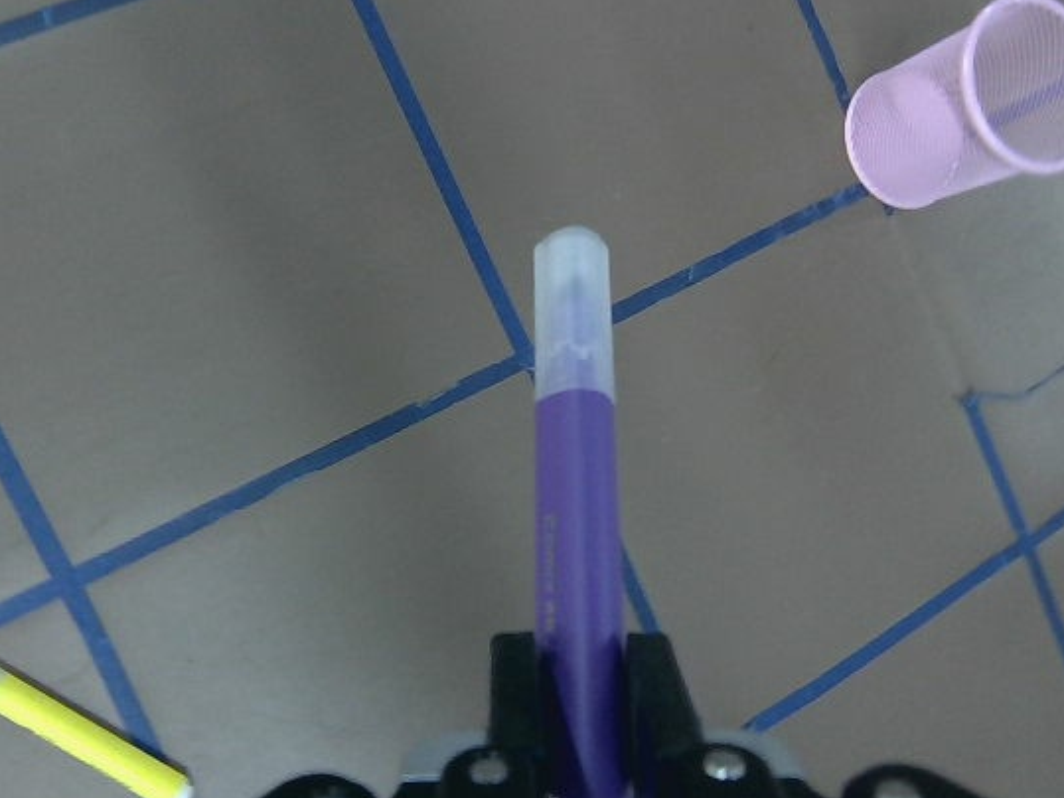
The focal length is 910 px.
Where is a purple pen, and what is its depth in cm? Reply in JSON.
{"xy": [575, 516], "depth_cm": 15.9}
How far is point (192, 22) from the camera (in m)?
0.435
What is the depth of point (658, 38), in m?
0.508
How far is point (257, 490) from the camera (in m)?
0.441
